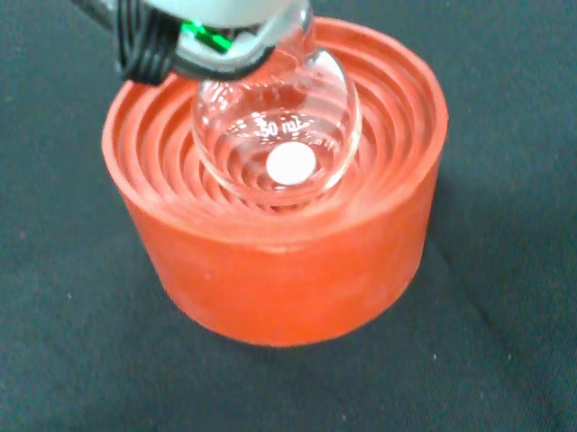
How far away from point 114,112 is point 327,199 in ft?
0.215

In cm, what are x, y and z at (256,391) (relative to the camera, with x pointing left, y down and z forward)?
(1.0, 4.9, 15.5)

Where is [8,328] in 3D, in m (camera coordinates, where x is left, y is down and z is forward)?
(0.088, 0.035, 0.173)

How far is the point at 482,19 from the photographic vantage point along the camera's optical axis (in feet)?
0.885

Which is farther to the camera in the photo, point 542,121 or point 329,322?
point 542,121

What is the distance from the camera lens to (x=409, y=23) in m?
0.271

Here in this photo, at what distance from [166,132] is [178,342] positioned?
63 millimetres

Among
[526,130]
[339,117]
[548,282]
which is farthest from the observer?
[526,130]

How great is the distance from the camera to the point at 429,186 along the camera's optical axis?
14.5cm

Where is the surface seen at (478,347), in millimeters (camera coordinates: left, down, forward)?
(-54, 38, 159)

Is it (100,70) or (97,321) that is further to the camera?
(100,70)

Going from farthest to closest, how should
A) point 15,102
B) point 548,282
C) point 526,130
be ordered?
point 15,102 > point 526,130 > point 548,282

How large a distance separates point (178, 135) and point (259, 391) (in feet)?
0.262

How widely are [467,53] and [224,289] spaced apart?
173 millimetres

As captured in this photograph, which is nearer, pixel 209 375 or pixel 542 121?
pixel 209 375

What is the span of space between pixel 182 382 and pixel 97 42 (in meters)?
0.191

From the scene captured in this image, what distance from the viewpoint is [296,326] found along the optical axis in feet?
0.507

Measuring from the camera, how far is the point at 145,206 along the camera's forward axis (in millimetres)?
136

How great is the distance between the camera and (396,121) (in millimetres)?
162

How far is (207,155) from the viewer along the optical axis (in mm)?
149

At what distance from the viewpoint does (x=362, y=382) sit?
15.5cm

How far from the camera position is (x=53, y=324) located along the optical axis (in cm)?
17.3

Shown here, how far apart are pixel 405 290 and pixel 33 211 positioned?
0.448ft
